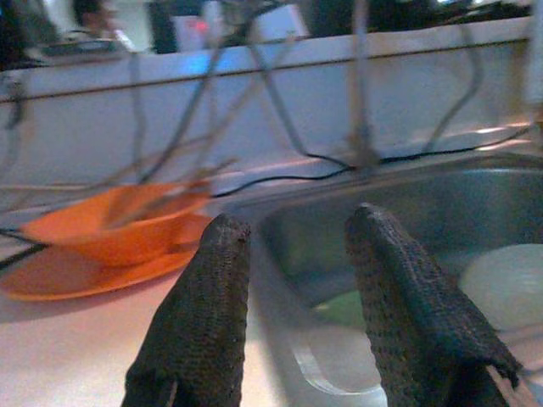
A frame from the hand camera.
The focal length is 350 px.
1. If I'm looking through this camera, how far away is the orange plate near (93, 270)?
37.3 centimetres
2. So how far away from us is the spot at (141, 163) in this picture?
54.6 centimetres
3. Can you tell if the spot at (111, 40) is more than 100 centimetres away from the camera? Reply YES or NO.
NO
